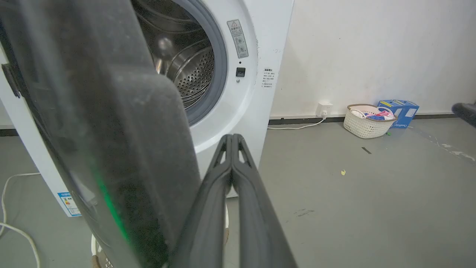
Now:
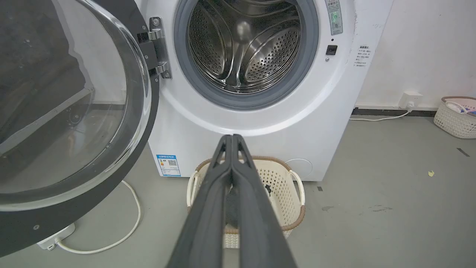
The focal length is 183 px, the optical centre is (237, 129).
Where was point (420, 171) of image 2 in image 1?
[334, 171]
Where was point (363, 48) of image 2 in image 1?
[268, 70]
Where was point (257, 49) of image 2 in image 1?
[182, 65]
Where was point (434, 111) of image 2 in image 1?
[343, 117]
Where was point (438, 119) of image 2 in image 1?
[346, 124]
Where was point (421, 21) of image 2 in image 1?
[326, 43]
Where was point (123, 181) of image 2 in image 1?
[16, 229]
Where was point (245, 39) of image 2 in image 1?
[168, 55]
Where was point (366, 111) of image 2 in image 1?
[290, 121]
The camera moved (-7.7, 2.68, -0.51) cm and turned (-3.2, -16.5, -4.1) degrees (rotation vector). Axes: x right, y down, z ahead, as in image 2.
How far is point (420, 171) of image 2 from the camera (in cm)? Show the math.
In image 1: (334, 171)
Lens distortion: too large to triangulate
Depth by eye ≈ 73.6 cm
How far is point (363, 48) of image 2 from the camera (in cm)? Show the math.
In image 1: (268, 70)
Lens distortion: too large to triangulate
Depth by eye ≈ 40.0 cm
